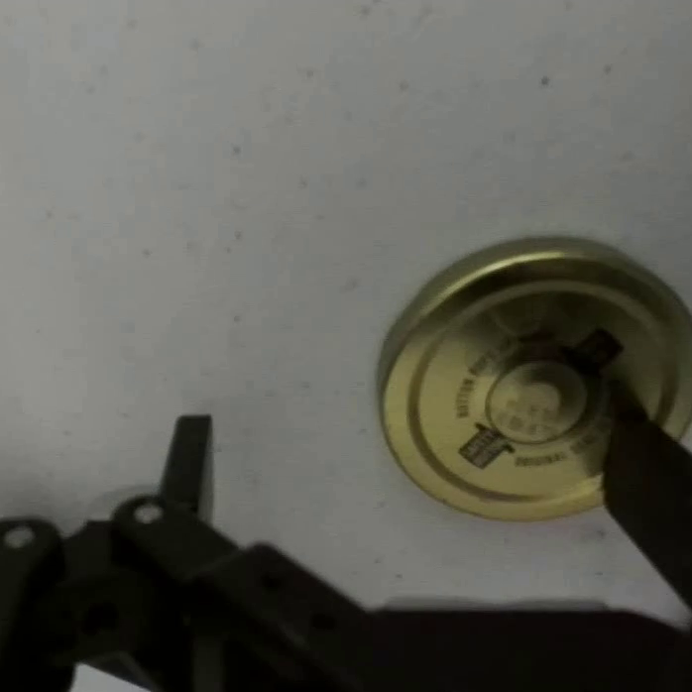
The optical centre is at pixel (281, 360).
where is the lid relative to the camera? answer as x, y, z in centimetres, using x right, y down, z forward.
5.3, -0.9, 14.5
